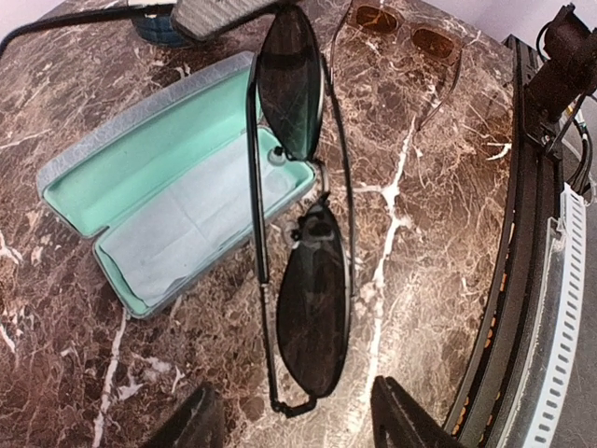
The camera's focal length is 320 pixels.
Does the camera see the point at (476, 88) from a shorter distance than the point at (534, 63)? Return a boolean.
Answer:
true
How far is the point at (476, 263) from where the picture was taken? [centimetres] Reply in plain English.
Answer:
Seen from the camera, the point at (476, 263) lies at a depth of 23.2 cm.
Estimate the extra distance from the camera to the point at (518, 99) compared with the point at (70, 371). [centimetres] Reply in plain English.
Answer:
Measured from the camera, the point at (518, 99) sits behind the point at (70, 371) by 16.6 cm.
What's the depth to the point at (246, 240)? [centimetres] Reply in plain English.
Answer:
In this image, the depth of the point at (246, 240) is roughly 21.5 cm.
